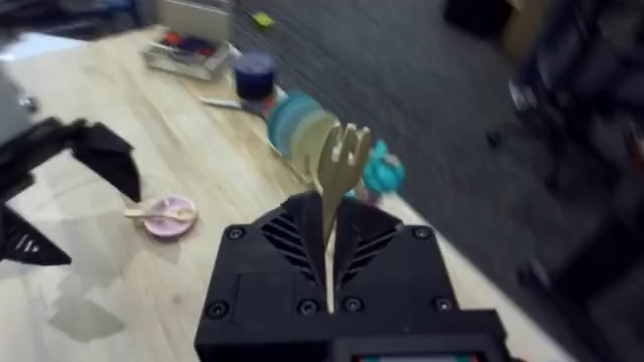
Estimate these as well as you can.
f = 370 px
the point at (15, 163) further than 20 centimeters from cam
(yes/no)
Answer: Yes
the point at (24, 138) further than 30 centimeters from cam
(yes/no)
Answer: Yes
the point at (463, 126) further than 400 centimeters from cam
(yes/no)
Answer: No
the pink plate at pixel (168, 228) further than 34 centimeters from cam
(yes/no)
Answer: Yes
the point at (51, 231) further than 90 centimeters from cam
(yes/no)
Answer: No
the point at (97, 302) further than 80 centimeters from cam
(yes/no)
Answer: No
